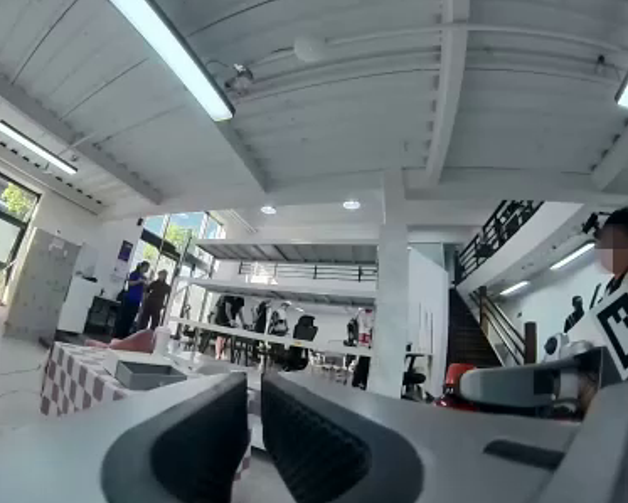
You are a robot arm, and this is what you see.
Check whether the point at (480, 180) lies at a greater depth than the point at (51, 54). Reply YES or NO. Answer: YES.
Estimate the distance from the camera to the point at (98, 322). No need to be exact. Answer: 377 centimeters.
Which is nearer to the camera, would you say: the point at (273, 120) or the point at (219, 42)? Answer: The point at (219, 42).
